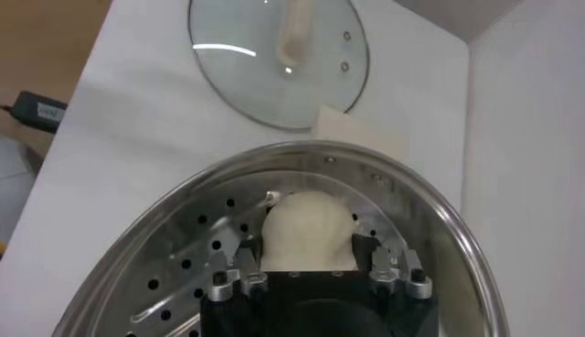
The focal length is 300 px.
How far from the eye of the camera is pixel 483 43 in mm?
585

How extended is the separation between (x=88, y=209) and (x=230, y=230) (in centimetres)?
19.9

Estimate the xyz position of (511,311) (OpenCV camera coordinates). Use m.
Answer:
(0.303, 0.192, 0.416)

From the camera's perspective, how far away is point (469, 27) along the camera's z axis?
24.92 inches

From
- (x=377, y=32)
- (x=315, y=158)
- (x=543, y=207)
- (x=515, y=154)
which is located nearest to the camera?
(x=315, y=158)

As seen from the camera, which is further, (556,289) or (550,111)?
(550,111)

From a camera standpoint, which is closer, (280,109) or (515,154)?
(280,109)

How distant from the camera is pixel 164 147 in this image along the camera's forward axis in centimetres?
37.1

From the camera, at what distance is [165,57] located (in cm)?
39.2

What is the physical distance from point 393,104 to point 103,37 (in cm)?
43.2

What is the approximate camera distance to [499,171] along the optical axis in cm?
48.8

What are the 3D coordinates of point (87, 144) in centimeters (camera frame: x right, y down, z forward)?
(-23.8, -3.4, 34.3)

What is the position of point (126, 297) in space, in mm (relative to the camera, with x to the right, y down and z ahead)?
(-112, 82, 199)

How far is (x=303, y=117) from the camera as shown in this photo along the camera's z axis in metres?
0.442

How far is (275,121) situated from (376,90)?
19.1 centimetres

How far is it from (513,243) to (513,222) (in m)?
0.032

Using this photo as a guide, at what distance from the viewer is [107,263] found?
0.546ft

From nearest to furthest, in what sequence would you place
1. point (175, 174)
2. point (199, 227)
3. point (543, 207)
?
point (199, 227) < point (175, 174) < point (543, 207)

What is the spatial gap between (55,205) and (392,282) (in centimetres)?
35.2

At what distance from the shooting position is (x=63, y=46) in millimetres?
1009

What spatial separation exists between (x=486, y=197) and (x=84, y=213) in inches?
22.63

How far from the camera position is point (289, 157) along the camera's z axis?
24.7 cm

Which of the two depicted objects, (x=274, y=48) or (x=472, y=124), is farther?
(x=472, y=124)
